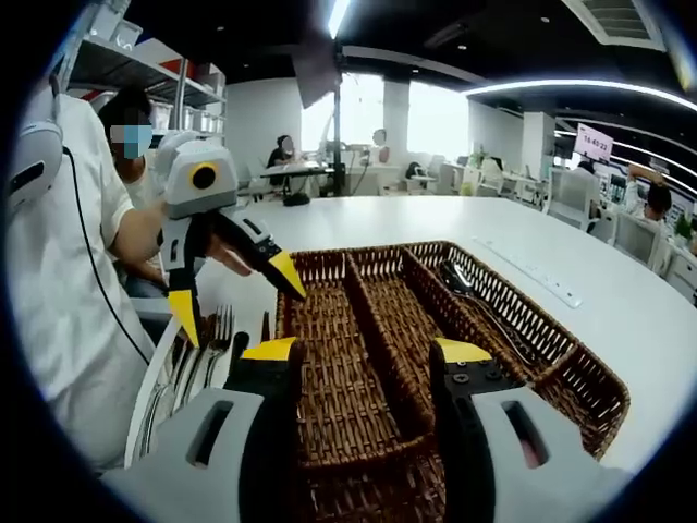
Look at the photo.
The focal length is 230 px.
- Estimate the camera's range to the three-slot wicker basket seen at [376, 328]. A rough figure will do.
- Estimated at 0.19 m.
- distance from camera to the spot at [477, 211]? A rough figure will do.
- Somewhere near 0.73 m.
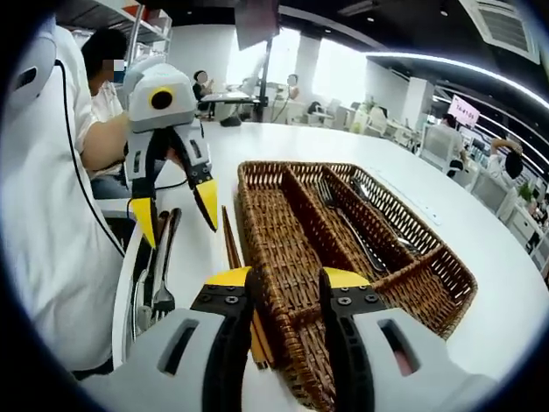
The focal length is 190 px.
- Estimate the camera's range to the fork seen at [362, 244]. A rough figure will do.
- Estimated at 0.24 m.
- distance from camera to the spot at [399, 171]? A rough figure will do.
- Somewhere near 0.54 m.
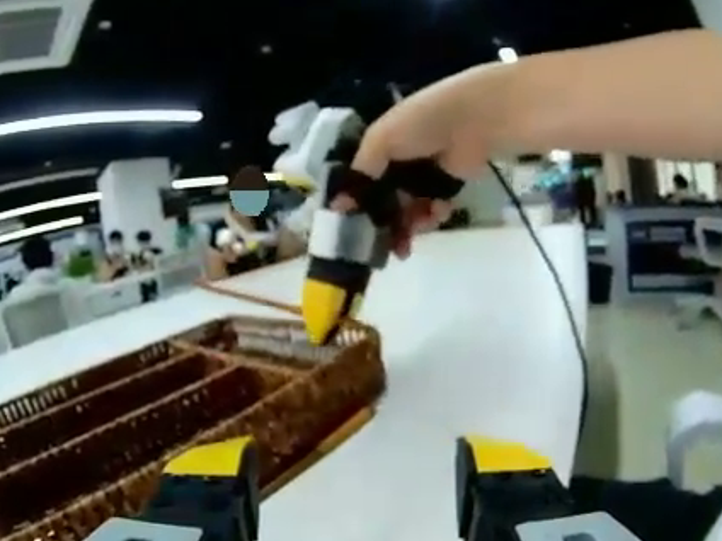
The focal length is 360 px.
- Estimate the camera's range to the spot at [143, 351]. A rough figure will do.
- Estimated at 0.35 m.
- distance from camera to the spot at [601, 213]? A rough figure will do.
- Somewhere near 2.98 m.
